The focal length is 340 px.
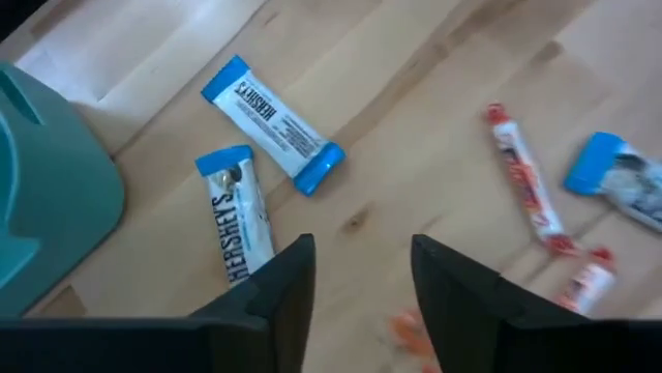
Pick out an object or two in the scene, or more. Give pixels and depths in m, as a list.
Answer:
- blue-and-white mini bar (240, 222): 0.191 m

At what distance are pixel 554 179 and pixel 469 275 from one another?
0.453 feet

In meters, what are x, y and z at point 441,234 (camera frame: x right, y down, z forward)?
(0.059, 0.025, 0.184)

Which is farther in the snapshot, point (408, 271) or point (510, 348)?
point (408, 271)

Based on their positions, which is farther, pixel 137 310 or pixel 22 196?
pixel 137 310

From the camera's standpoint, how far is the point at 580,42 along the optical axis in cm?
18.7

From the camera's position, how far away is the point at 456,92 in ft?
0.634

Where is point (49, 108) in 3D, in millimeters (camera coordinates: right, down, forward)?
(-160, -46, 186)

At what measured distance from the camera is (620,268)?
16.8 cm

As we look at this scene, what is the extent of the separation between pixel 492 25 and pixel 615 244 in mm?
137

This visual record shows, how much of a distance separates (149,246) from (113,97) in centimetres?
10.6

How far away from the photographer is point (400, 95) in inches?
7.80

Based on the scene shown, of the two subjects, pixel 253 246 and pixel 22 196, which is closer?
pixel 22 196

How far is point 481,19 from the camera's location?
0.197 metres

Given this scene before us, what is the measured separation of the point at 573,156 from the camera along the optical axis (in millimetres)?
179

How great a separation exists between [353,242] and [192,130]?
4.93 inches

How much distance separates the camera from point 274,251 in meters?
0.196

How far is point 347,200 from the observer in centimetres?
19.4
